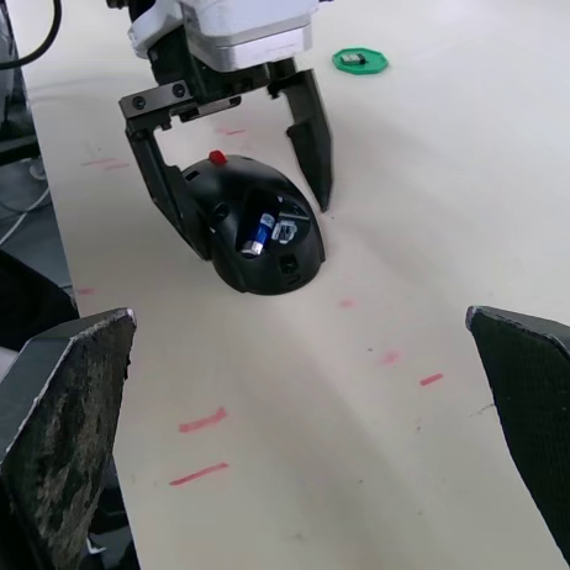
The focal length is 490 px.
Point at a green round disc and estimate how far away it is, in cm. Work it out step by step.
Location: (355, 61)
Edge pixels: (333, 61), (388, 61)
Span in pixels = 388 - 333 = 55 px
Actual span ≈ 4.8 cm
Distance = focal length · actual span / span in pixels = 490 · 4.8 / 55 = 42.8 cm
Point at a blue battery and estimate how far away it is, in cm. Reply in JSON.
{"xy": [253, 247], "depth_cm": 23.6}
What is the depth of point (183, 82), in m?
0.226
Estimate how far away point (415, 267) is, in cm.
25.4
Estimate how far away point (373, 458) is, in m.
0.183
